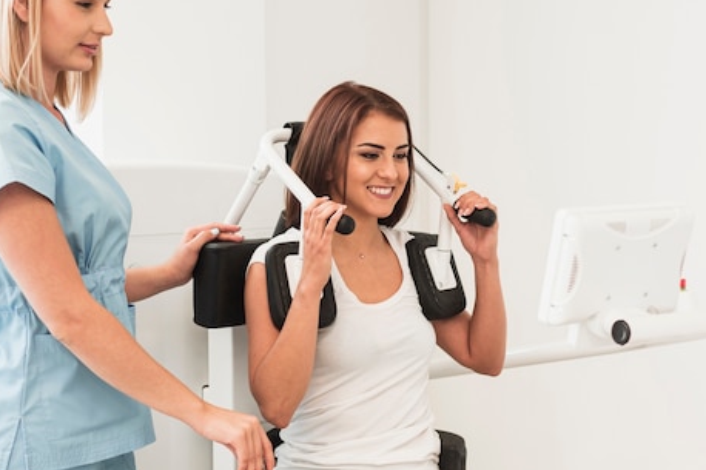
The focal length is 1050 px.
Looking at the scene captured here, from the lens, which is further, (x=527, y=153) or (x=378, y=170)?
(x=527, y=153)

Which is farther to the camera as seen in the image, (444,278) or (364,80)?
(364,80)

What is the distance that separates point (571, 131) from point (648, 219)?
3.01 ft

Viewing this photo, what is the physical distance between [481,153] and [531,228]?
25 centimetres

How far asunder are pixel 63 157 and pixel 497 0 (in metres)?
1.54

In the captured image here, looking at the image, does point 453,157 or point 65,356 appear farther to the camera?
point 453,157

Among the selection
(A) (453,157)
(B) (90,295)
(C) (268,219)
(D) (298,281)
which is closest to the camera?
(B) (90,295)

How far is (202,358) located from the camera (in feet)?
6.01

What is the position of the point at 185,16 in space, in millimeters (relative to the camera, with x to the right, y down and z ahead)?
(-383, -502, 2397)

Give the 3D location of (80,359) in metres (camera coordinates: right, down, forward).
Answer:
(-0.35, 0.16, 1.36)

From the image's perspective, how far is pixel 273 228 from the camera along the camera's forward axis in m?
1.94

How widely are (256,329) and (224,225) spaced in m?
0.20

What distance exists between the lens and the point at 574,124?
98.5 inches

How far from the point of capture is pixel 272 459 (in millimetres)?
1387

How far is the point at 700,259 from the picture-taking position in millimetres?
2305

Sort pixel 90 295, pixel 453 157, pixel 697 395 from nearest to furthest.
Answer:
pixel 90 295 < pixel 697 395 < pixel 453 157

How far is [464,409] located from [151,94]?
46.0 inches

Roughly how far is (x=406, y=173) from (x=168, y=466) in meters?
0.64

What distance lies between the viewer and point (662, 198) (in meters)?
2.37

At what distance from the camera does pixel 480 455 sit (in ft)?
9.13

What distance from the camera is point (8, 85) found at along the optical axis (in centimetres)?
137

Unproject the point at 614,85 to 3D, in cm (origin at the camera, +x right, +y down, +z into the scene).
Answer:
(60, -34, 242)

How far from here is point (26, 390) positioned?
1380 millimetres
